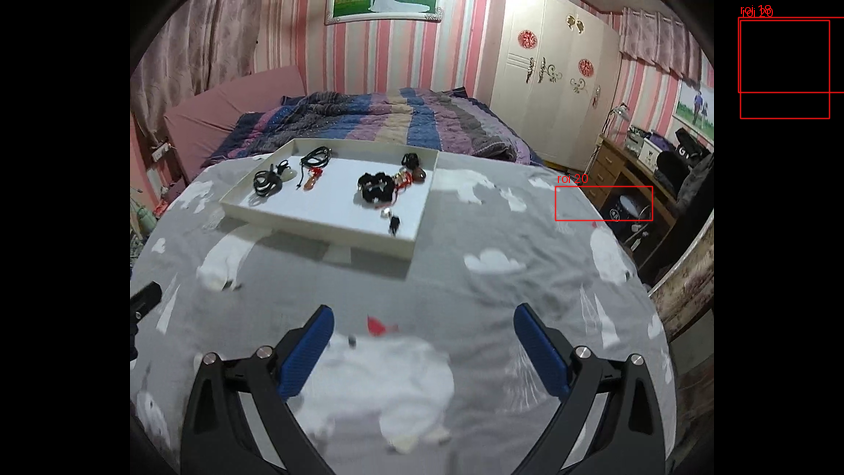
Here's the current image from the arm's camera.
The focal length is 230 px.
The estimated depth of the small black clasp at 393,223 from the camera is 29.0 centimeters.
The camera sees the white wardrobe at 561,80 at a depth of 158.9 centimeters.
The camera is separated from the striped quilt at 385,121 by 124.4 centimeters.
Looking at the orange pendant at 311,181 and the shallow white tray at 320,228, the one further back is the orange pendant.
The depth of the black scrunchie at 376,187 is 32.0 centimeters.
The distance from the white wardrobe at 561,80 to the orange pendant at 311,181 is 261.7 centimeters.
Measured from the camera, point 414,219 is 30.8 centimeters away.
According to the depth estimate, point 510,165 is 46.3 centimeters from the camera.
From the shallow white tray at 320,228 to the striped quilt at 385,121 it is 123.8 centimeters.
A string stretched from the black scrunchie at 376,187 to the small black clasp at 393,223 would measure 7.0 centimeters.
